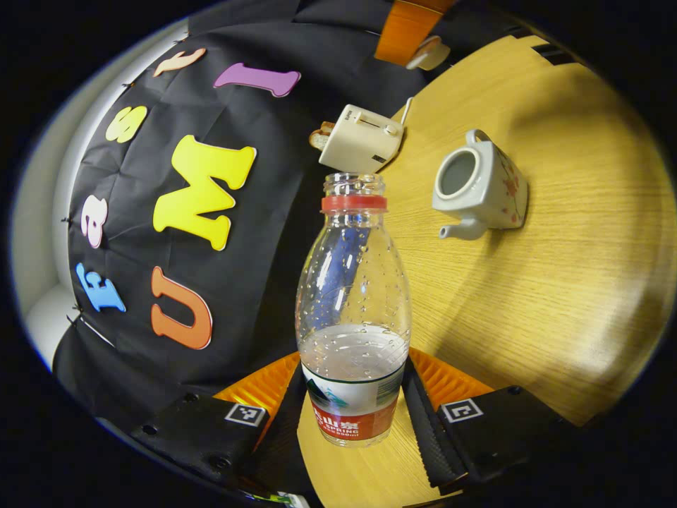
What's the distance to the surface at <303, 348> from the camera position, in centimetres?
10.1 cm
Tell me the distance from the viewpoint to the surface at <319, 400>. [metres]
0.099 m
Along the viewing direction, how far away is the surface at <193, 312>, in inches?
23.0 in
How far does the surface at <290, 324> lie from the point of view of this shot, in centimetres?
63.3 cm
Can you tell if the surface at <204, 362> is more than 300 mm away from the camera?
Yes
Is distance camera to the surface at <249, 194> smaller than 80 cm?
Yes
